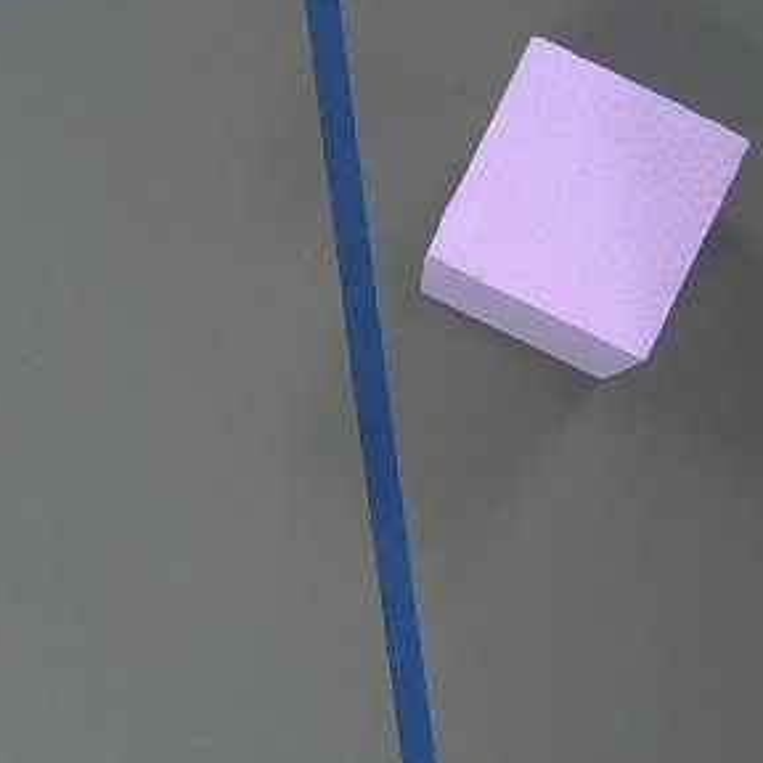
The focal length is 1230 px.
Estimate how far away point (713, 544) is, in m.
0.367
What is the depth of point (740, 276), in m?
0.367
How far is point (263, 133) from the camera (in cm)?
36.5
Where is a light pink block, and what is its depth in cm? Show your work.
Location: (581, 210)
Endpoints: (473, 160), (690, 266)
Size in the image = √((690 - 473)² + (266 - 160)²) = 242 px
Physical size ≈ 5.9 cm
Depth = focal length · physical size / size in the image = 1230 · 5.9 / 242 = 30.0 cm
